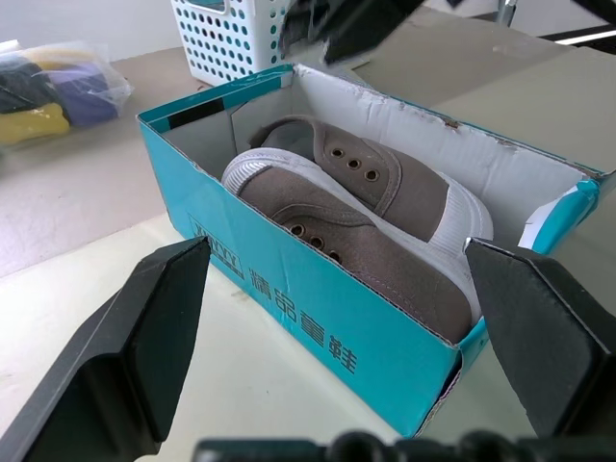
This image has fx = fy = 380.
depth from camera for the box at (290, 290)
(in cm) 18.5 cm
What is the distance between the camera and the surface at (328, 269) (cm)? 14.3 cm
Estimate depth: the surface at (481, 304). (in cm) 9.5 cm
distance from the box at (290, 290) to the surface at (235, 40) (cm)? 30.7 cm
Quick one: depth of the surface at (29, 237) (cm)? 28.4 cm
